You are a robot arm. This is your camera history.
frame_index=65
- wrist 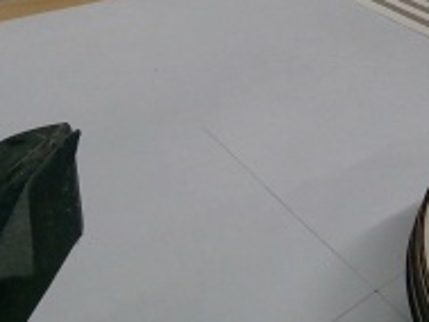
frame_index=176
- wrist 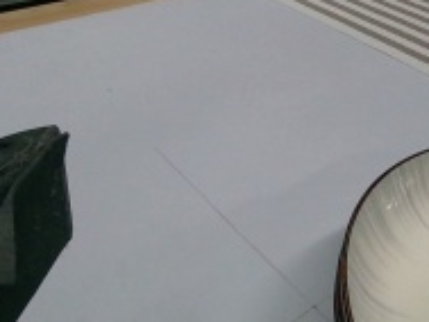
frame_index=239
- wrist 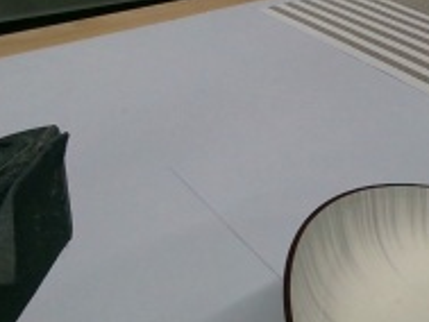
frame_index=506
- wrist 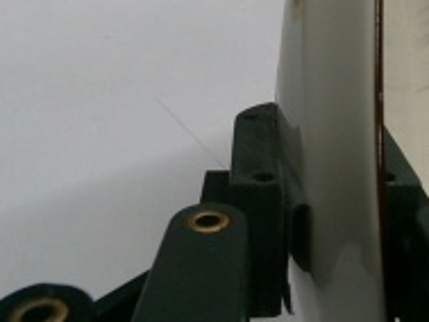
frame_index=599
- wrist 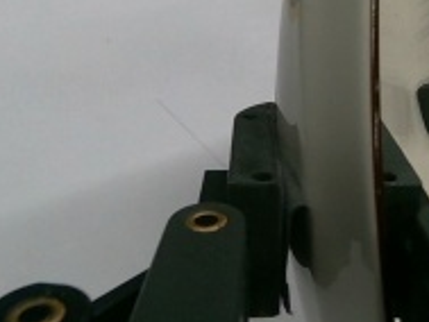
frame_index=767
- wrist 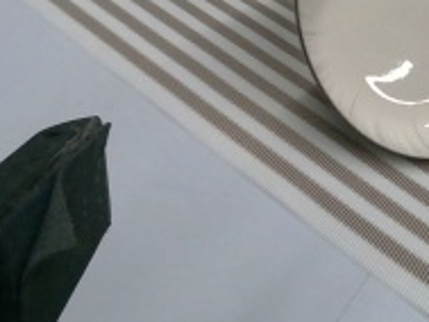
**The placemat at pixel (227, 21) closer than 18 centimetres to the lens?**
No

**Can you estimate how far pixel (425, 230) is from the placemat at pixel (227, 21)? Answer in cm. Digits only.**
19.6

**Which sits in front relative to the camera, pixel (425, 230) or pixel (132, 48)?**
pixel (425, 230)

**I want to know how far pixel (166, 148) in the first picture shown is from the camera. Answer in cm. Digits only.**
27.5

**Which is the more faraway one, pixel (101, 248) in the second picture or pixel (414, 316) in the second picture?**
pixel (101, 248) in the second picture

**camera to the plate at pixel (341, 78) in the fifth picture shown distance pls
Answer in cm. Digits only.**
7.0

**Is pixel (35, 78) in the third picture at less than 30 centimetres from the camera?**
No

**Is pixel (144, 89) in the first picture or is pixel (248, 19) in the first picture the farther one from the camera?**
pixel (248, 19) in the first picture

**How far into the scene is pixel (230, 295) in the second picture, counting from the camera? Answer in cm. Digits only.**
21.4

